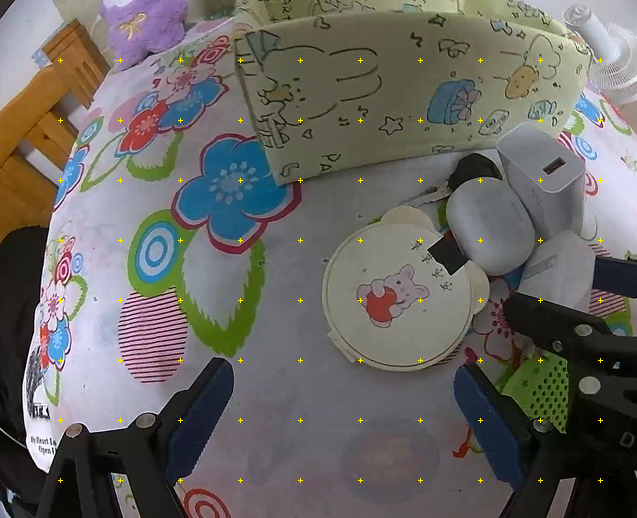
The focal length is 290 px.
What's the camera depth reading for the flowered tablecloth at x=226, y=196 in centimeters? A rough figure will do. 17
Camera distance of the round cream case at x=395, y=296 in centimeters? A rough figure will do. 13
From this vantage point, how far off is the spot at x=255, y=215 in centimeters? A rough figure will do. 16
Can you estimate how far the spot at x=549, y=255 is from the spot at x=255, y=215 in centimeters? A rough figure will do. 16
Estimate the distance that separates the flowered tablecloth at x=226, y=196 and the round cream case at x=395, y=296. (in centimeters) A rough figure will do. 12
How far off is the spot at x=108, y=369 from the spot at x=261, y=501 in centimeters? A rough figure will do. 12
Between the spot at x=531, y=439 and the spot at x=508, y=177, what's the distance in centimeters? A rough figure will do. 13
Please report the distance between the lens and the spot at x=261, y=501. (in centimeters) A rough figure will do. 11
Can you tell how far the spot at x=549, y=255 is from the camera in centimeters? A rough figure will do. 10
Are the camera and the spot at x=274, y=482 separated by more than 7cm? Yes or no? yes
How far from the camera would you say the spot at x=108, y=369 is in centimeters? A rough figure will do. 14
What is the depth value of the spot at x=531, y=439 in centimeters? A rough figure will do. 5
